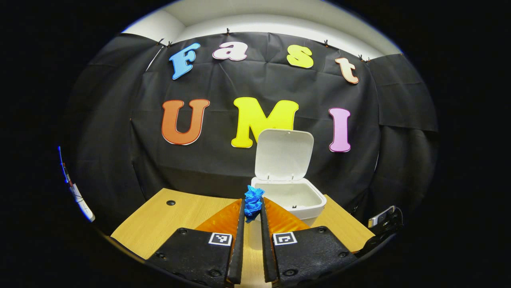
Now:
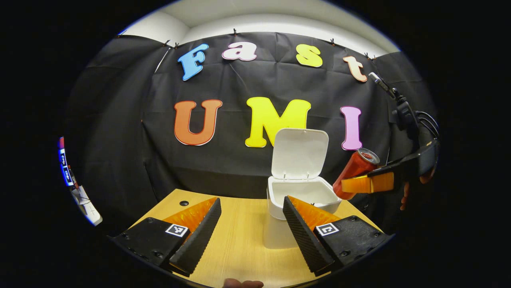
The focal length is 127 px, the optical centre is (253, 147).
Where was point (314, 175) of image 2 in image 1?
[299, 176]
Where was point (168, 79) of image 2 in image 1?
[158, 78]
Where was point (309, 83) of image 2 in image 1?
[298, 84]
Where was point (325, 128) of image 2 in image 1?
[313, 129]
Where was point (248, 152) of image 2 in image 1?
[233, 152]
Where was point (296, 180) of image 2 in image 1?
[280, 181]
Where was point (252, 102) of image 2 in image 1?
[239, 102]
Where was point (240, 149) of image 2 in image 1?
[226, 149]
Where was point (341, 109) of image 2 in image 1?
[330, 110]
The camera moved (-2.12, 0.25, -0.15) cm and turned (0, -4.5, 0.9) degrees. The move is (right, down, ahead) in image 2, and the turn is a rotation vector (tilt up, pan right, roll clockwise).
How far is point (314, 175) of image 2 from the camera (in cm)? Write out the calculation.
Match in image 1: (299, 176)
Lens distortion: too large to triangulate
Estimated depth: about 39.8 cm
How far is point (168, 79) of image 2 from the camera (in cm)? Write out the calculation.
Match in image 1: (158, 78)
Lens distortion: too large to triangulate
Estimated depth: about 56.5 cm
